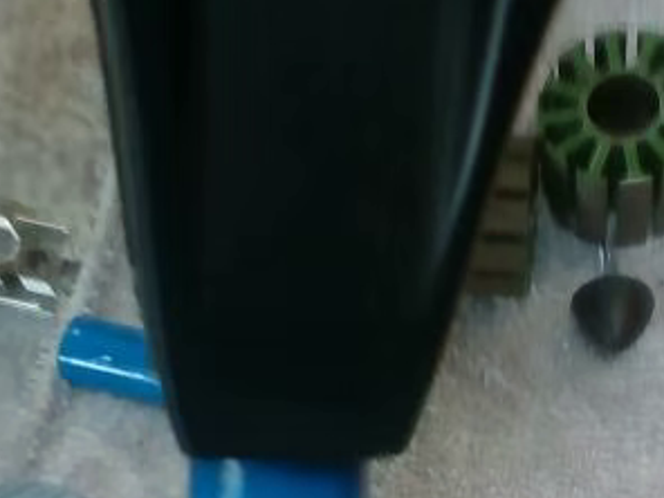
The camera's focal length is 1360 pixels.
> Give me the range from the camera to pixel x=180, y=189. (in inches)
The camera is separated from pixel x=180, y=189 by 4.2 inches.
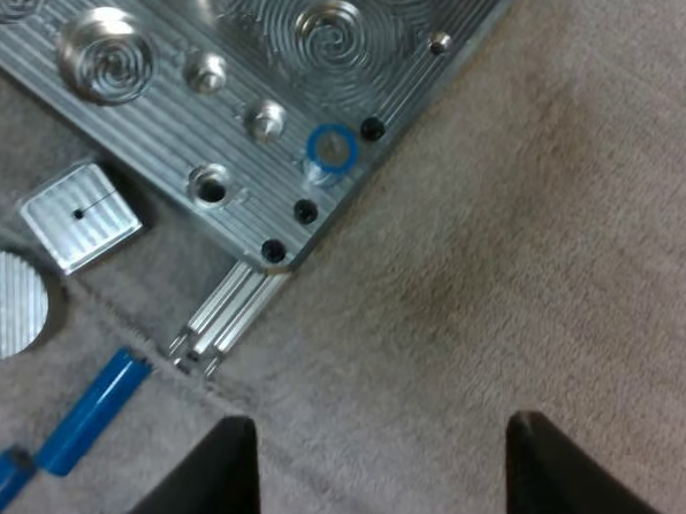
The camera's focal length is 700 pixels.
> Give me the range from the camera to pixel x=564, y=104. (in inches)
The camera is separated from pixel x=564, y=104 by 14.4 inches.
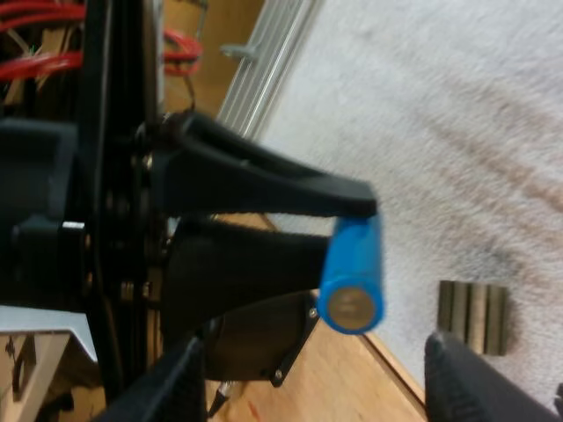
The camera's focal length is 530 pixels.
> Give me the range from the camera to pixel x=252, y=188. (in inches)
The camera is separated from pixel x=252, y=188 by 6.6 inches.
